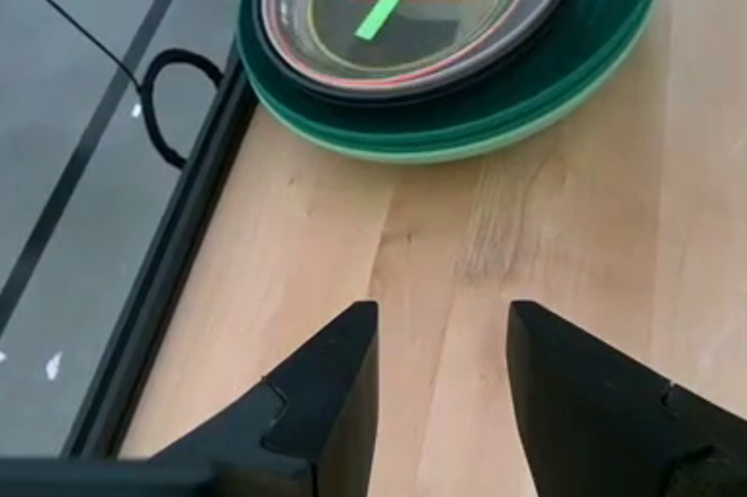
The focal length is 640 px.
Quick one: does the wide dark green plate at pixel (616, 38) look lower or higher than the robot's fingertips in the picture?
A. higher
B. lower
A

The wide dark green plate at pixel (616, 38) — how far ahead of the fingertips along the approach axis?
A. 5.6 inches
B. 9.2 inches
B

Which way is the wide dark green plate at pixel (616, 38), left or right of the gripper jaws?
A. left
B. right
B

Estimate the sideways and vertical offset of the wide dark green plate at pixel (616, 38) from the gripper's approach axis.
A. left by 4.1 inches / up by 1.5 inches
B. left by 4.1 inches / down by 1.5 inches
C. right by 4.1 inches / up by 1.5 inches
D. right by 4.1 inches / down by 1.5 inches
C

